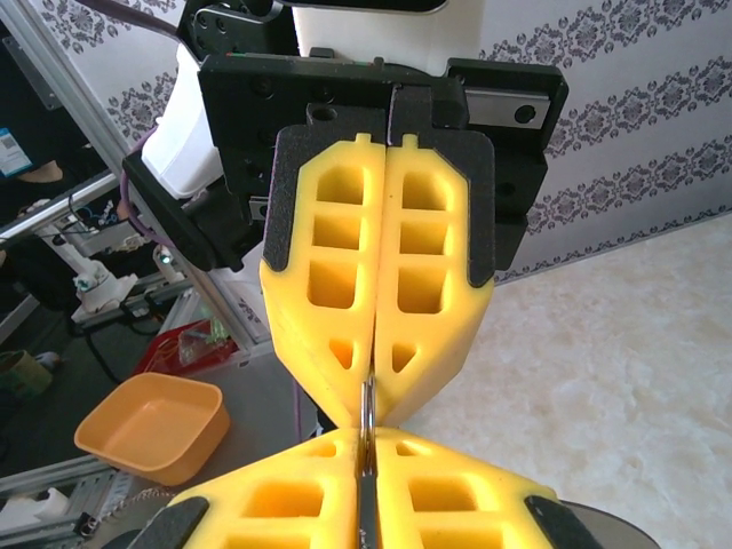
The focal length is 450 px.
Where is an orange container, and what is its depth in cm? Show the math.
Position in the image: (161, 423)
Opposite edges: (129, 471), (179, 378)
Apparent span = sqrt((179 - 129)^2 + (471 - 378)^2) = 106 px
True span: about 17.5 cm
Depth = focal length * true span / apparent span = 450 * 17.5 / 106 = 74.3 cm
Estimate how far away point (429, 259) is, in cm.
10.0
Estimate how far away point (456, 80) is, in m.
0.121
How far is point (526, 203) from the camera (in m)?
0.150
